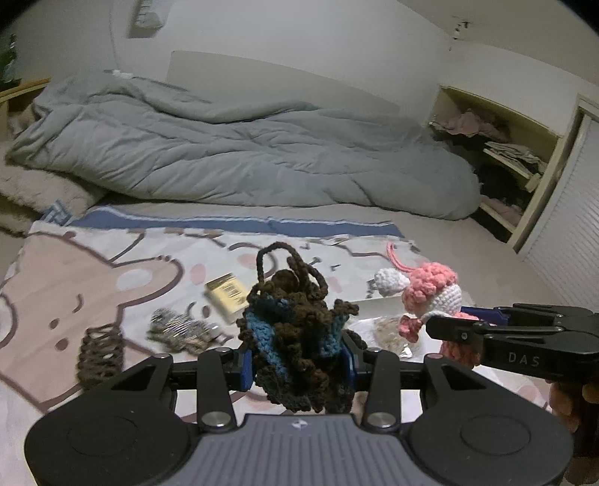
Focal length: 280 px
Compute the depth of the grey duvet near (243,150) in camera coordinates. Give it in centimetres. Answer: It's roughly 77.5 cm from the lens.
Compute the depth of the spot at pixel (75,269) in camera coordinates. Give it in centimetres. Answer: It's roughly 37.9 cm from the lens.
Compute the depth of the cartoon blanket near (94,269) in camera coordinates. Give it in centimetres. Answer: It's roughly 39.8 cm from the lens.
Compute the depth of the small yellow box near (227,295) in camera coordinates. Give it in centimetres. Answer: It's roughly 41.7 cm from the lens.
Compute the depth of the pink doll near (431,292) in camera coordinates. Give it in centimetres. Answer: It's roughly 20.1 cm from the lens.
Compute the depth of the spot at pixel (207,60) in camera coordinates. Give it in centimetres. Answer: It's roughly 83.4 cm from the lens.
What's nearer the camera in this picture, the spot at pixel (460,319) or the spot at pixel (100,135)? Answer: That's the spot at pixel (460,319).
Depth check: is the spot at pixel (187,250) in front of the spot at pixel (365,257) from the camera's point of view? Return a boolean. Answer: true
